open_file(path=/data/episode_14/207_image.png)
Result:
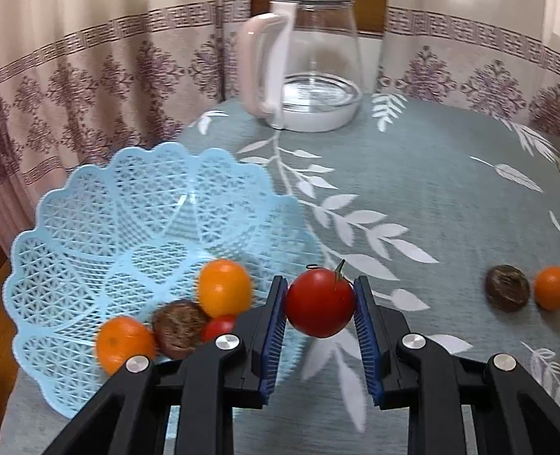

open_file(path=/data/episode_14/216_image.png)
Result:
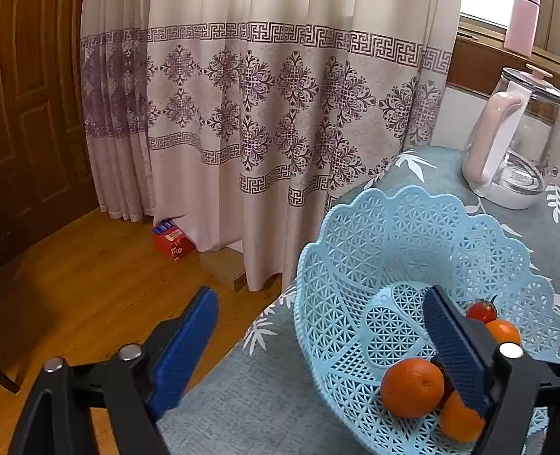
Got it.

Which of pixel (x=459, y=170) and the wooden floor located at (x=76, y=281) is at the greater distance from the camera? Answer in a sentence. Of pixel (x=459, y=170) and the wooden floor located at (x=76, y=281), the one sitting further away is the wooden floor located at (x=76, y=281).
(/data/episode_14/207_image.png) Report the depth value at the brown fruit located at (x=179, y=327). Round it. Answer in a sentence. The camera is separated from the brown fruit located at (x=179, y=327) by 17 cm.
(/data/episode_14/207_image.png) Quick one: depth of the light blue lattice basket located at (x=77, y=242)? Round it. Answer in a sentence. The range from the camera to the light blue lattice basket located at (x=77, y=242) is 20 cm.
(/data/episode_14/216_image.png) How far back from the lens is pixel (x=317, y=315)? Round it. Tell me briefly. In camera coordinates, pixel (x=317, y=315) has a depth of 18 cm.
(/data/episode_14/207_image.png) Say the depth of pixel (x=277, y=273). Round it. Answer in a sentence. The estimated depth of pixel (x=277, y=273) from the camera is 21 cm.
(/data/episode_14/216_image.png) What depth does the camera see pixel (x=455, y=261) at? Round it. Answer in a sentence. The estimated depth of pixel (x=455, y=261) from the camera is 23 cm.
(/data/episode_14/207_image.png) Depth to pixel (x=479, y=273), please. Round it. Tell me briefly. The photo places pixel (x=479, y=273) at a depth of 21 cm.
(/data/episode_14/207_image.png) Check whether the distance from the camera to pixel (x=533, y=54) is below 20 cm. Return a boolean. False
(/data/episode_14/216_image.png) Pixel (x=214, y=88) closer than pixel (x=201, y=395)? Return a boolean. False
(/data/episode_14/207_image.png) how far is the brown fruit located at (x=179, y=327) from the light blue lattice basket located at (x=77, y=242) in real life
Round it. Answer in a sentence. The vector from the light blue lattice basket located at (x=77, y=242) to the brown fruit located at (x=179, y=327) has a length of 12 cm.
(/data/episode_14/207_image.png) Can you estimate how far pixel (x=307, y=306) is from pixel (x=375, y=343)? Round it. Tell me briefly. Going straight from pixel (x=375, y=343) to pixel (x=307, y=306) covers 4 cm.
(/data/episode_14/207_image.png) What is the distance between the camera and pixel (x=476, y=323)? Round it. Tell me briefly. The z-distance from the camera to pixel (x=476, y=323) is 18 cm.
